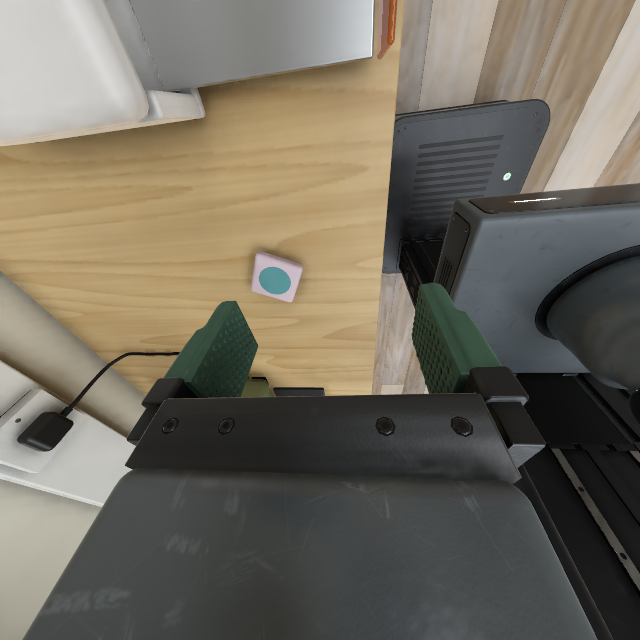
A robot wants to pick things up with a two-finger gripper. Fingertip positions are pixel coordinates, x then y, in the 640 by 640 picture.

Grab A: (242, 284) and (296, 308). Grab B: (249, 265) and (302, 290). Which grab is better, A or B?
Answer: B

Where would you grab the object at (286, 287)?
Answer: [[246, 266], [306, 285]]

